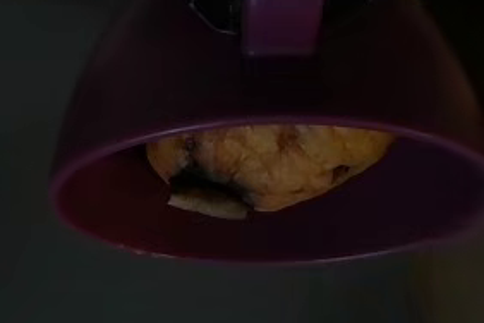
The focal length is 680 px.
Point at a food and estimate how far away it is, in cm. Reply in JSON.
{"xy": [222, 172], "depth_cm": 16.0}
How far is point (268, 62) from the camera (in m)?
0.10
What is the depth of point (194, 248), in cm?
17.9
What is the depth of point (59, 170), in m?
0.13
